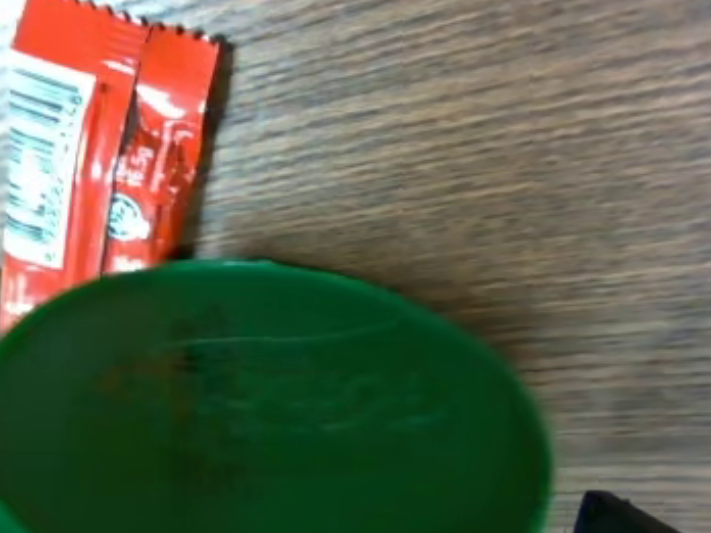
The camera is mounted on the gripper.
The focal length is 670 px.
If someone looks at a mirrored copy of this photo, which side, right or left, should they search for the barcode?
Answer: right
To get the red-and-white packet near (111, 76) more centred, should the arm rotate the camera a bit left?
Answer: yes
